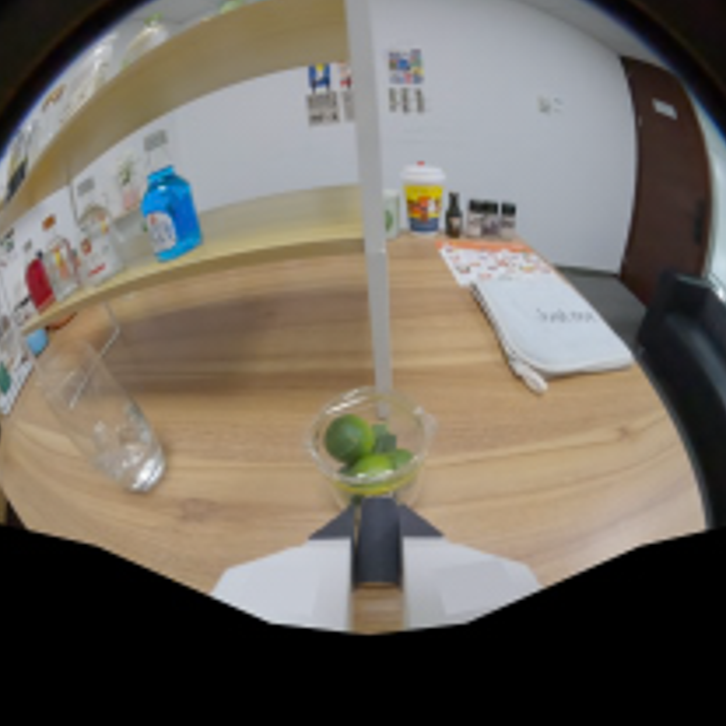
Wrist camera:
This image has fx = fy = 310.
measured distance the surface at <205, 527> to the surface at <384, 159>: 77.5 inches
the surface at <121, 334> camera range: 16.7 inches
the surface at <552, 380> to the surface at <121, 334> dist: 25.8 inches
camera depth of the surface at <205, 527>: 7.5 inches
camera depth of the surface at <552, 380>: 10.9 inches
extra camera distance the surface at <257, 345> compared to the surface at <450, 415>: 3.8 inches
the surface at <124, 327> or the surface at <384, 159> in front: the surface at <124, 327>
